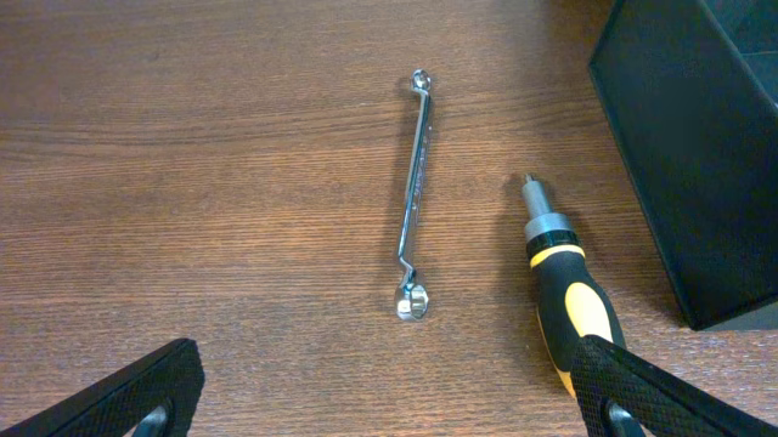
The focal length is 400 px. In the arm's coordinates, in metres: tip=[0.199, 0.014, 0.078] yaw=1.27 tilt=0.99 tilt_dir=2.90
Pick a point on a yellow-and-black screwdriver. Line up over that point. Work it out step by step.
Yellow-and-black screwdriver: pixel (568, 318)
Going straight down, the gripper lands at: (404, 400)
Gap right in the picture ≈ 0.068 m
Gap up in the picture ≈ 0.027 m
Picture right, in the arm's axes = (cos(yaw), sin(yaw)) = (cos(1.27), sin(1.27)) = (0.296, 0.955)
Picture up, in the arm's axes = (-sin(yaw), cos(yaw)) = (-0.955, 0.296)
Move = gap right × picture right + gap up × picture up = 0.068 × (0.296, 0.955) + 0.027 × (-0.955, 0.296) = (-0.006, 0.073) m
Goal = tip + move = (0.199, 0.014) + (-0.006, 0.073) = (0.193, 0.087) m
Length of the move = √((-0.006)² + 0.073²) = 0.073 m
Lined up to begin with (within 0.02 m)? 0.073 ≥ 0.02, so no
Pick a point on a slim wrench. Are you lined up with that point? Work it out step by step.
Slim wrench: pixel (413, 193)
Going straight down, the gripper lands at: (404, 400)
Gap right in the picture ≈ 0.006 m
Gap up in the picture ≈ 0.106 m
Picture right, in the arm's axes = (cos(yaw), sin(yaw)) = (cos(1.27), sin(1.27)) = (0.296, 0.955)
Picture up, in the arm's axes = (-sin(yaw), cos(yaw)) = (-0.955, 0.296)
Move = gap right × picture right + gap up × picture up = 0.006 × (0.296, 0.955) + 0.106 × (-0.955, 0.296) = (-0.099, 0.037) m
Goal = tip + move = (0.199, 0.014) + (-0.099, 0.037) = (0.100, 0.051) m
Length of the move = √((-0.099)² + 0.037²) = 0.106 m
Lined up (within 0.02 m)? 0.106 ≥ 0.02, so no
